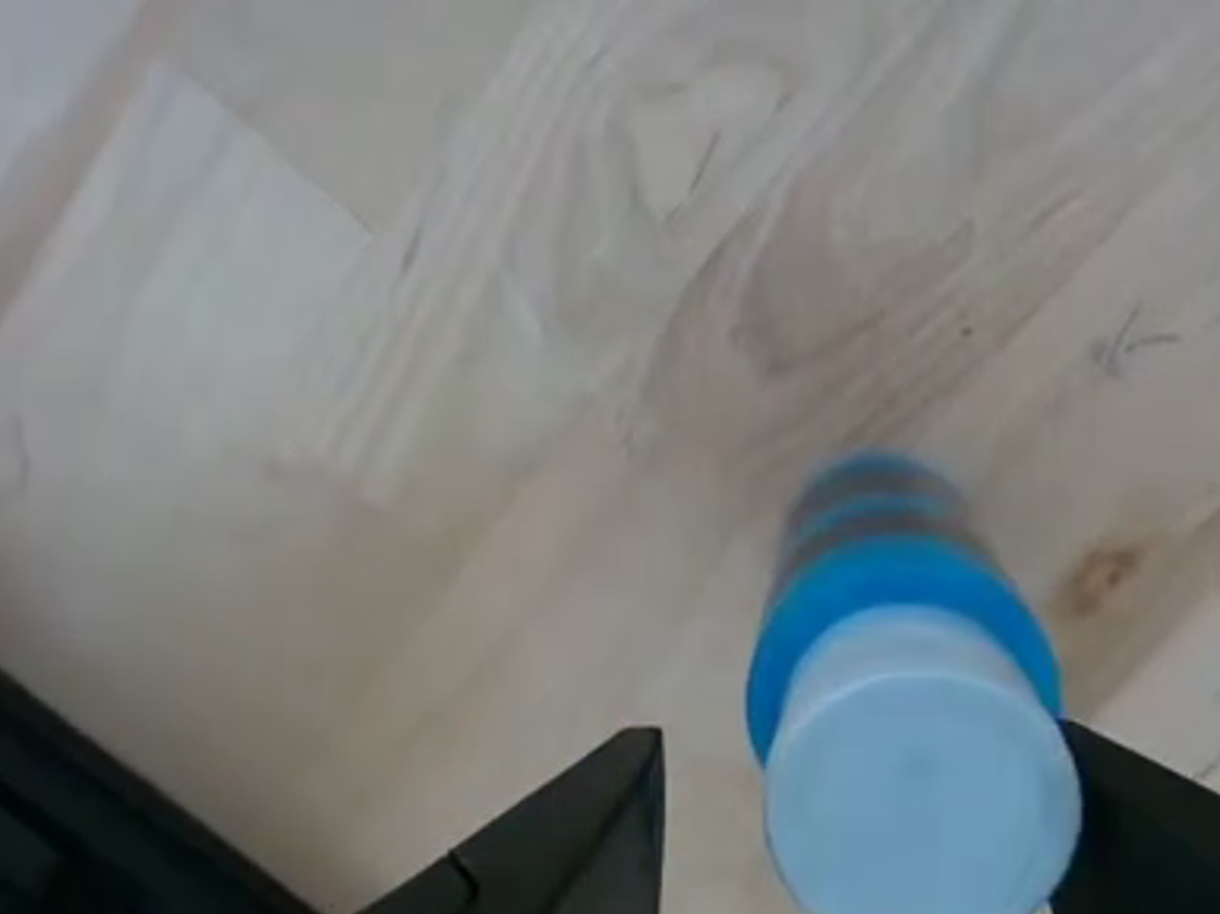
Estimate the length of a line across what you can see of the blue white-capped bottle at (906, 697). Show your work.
Real size ≈ 3.2 cm
Opposite edges: (748, 724), (1056, 673)
Size in pixels = √((1056 − 748)² + (724 − 673)²) = 312 px
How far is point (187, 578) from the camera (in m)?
0.193
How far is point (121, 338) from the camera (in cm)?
18.1
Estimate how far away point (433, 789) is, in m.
0.201
